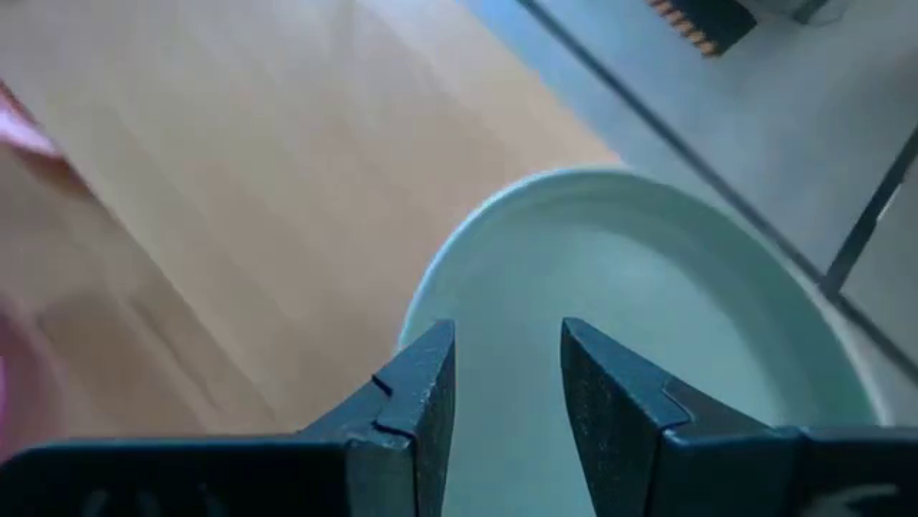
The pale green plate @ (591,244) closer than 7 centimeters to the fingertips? No
